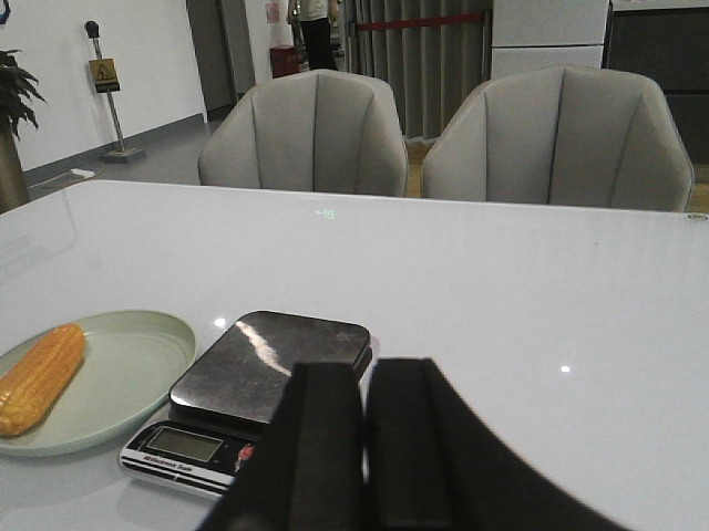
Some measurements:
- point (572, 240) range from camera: 0.744 m
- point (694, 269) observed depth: 0.649 m
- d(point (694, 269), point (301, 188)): 0.857 m
